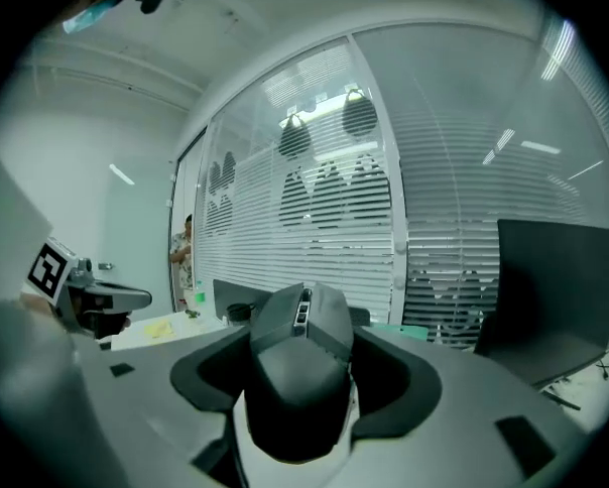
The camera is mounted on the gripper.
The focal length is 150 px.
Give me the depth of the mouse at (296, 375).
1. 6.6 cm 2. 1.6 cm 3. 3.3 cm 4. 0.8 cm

1.

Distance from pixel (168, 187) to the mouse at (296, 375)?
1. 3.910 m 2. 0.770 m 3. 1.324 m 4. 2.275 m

4.

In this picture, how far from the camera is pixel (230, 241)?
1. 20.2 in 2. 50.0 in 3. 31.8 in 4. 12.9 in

3.

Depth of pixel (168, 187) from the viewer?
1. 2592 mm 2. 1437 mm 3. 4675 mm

2.

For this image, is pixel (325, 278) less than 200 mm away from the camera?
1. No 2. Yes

1.

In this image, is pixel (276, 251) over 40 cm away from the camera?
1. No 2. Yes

2.

